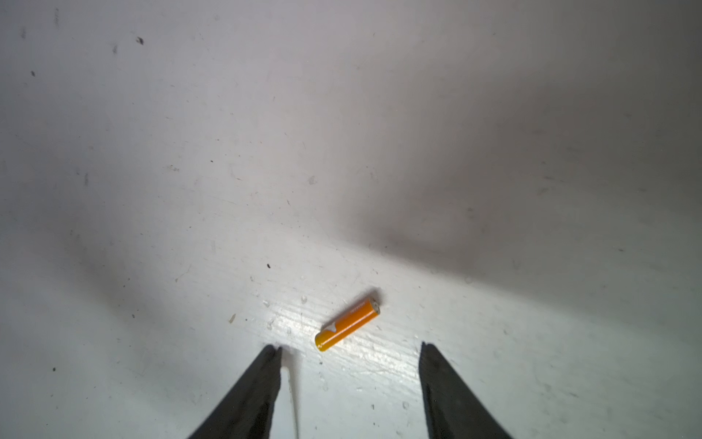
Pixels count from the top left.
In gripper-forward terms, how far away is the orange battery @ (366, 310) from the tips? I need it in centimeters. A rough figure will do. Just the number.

4

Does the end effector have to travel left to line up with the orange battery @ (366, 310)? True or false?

false

